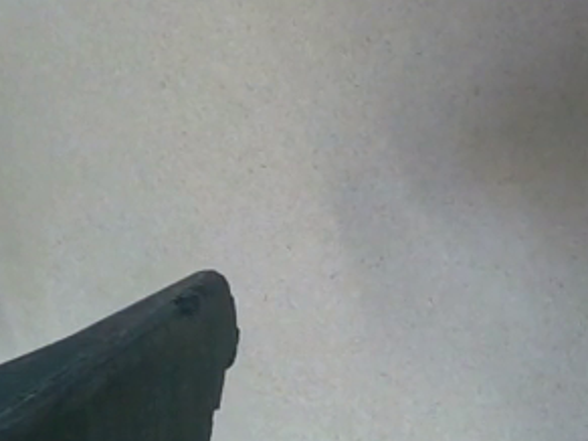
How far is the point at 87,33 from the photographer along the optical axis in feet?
0.746

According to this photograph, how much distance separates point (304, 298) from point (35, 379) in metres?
0.104

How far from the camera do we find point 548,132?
14.9cm

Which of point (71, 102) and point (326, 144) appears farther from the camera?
point (71, 102)

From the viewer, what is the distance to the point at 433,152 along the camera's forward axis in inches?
6.59

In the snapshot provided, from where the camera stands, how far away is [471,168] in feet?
0.533

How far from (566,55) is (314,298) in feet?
0.287

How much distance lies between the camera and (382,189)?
179mm

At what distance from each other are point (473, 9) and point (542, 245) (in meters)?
0.045

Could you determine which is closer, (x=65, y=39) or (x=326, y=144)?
(x=326, y=144)

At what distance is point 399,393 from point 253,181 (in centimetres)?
5.8

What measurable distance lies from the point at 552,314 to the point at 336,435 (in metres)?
0.074

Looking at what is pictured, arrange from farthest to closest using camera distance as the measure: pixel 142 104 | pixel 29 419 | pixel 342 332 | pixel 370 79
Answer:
pixel 142 104 > pixel 342 332 > pixel 370 79 > pixel 29 419

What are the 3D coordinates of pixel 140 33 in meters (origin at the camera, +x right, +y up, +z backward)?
(-0.034, 0.044, -0.214)

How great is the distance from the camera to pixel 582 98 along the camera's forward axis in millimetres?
142

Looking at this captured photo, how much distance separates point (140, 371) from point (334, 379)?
3.74 inches

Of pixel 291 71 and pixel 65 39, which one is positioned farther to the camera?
pixel 65 39

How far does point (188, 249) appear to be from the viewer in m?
0.228

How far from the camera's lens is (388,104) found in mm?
171

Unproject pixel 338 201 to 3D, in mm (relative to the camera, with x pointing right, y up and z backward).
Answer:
(10, 4, -189)

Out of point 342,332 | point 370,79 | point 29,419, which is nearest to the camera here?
point 29,419

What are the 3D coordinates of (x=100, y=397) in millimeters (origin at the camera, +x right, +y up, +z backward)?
(-21, -20, -109)

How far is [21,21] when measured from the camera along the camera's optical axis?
9.62 inches
